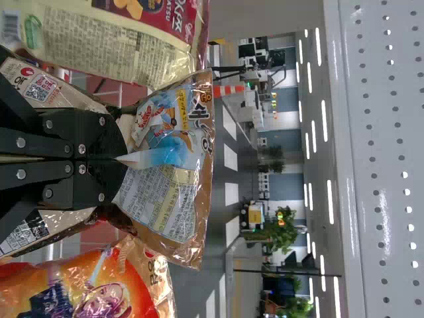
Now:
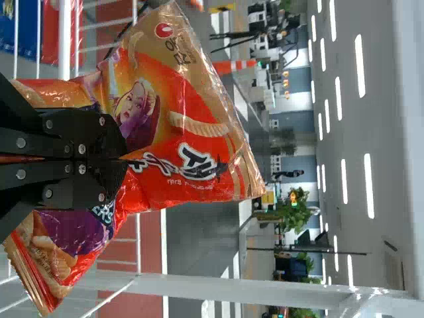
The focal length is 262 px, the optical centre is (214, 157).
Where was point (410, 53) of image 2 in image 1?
[352, 227]
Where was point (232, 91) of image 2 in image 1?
[221, 112]
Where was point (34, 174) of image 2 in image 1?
on the gripper
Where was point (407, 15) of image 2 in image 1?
[350, 193]
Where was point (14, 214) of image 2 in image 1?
on the gripper
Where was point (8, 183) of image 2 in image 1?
on the gripper
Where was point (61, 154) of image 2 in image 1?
on the gripper
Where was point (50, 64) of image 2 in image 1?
hidden
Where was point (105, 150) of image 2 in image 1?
on the gripper
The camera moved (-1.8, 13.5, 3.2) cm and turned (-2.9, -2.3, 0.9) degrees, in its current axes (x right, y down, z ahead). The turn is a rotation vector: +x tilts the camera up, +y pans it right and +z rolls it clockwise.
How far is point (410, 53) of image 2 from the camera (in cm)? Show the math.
Match in image 1: (352, 227)
Lens distortion: small
Corrected for the turn = (352, 227) rotated by (2.9, 2.3, -0.9) degrees = (365, 212)
Parallax in y = 212 − 53 = 159 px
Pixels from centre = 212 − 157 = 55 px
Depth = (focal length × move down − pixels from centre × move ahead) ÷ parallax = (262 × 13.5 − 55 × 3.2) ÷ 159 = (3537 − 176) ÷ 159 = 3361 ÷ 159 = 21.1 cm
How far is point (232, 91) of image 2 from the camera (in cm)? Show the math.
Match in image 1: (221, 112)
Lens distortion: small
Corrected for the turn = (221, 112) rotated by (2.9, 2.3, -0.9) degrees = (231, 98)
Parallax in y = 98 − 91 = 7 px, too small to triangulate
Estimated depth ≈ 524.3 cm
